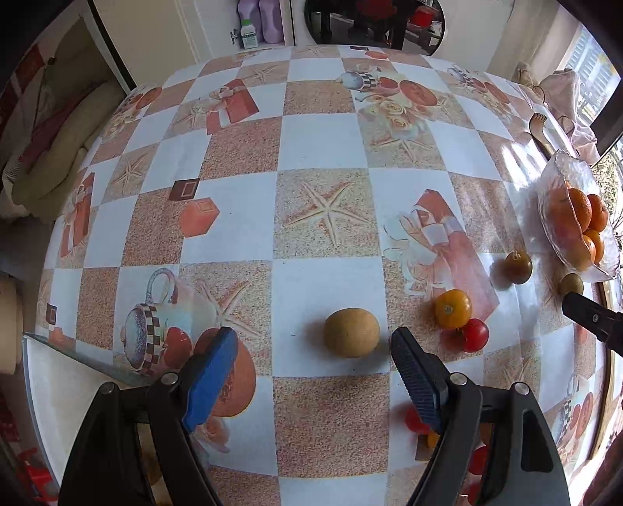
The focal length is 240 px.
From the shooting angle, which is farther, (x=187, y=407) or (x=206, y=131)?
(x=206, y=131)

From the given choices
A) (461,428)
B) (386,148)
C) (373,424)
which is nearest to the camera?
(461,428)

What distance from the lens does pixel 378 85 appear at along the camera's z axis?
0.192 metres

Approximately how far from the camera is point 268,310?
131 millimetres

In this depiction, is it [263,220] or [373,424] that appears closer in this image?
[373,424]

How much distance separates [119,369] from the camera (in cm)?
12.1

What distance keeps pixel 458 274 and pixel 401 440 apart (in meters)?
0.107

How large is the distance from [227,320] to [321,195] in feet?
0.318

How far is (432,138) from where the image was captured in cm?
16.6

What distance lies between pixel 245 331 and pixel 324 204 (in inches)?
3.59

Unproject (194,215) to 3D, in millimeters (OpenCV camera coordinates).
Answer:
(-84, -35, 153)

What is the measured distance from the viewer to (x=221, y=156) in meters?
0.169

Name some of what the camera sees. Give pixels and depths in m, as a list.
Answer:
- table [319,144]: 0.166 m

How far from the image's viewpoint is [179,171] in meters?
0.168

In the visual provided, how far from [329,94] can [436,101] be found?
4.51 inches

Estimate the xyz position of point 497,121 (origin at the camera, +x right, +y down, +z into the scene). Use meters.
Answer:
(0.215, -0.169, 0.181)

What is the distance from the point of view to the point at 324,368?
4.75 inches

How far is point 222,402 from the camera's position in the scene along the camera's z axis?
0.116m
